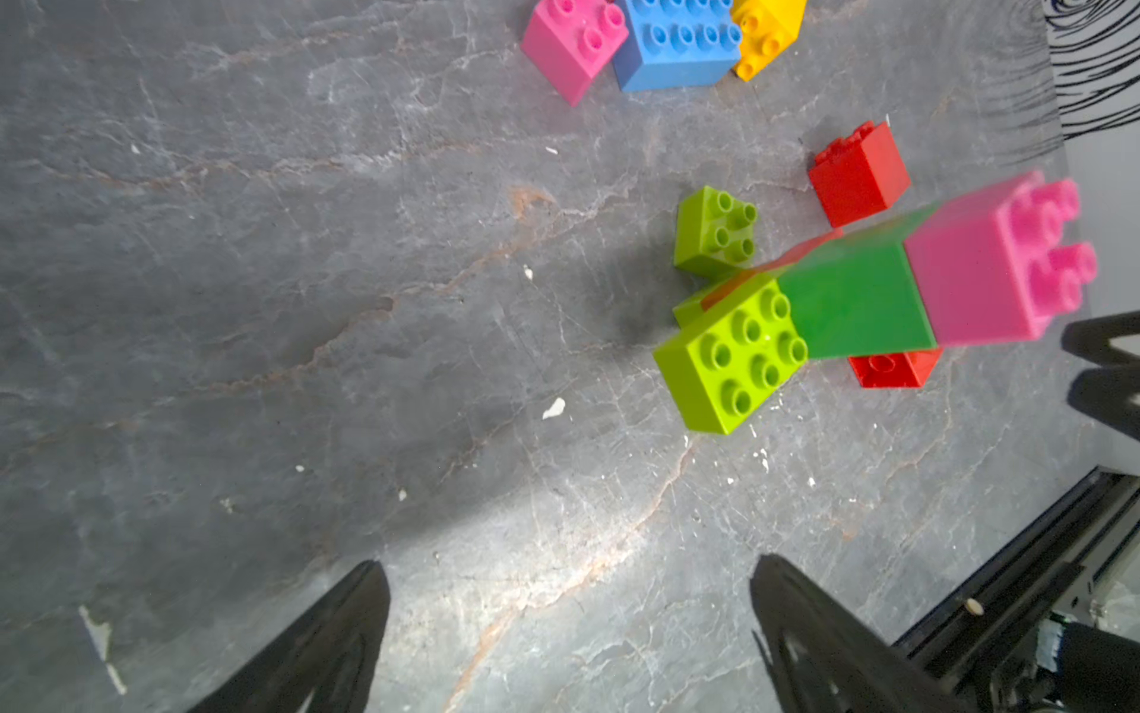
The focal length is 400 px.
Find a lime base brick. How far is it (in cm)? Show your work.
Position in the image: (738, 350)
Edge pixels: (675, 402), (791, 319)
Size in the image = √((791 - 675)² + (402 - 319)²) = 143 px
Actual size ≈ 5.1 cm
Depth = focal length × actual size / size in the image = 400 × 5.1 / 143 = 14.3 cm
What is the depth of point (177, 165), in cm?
12.2
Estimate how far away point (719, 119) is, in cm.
21.9
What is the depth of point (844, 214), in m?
0.24
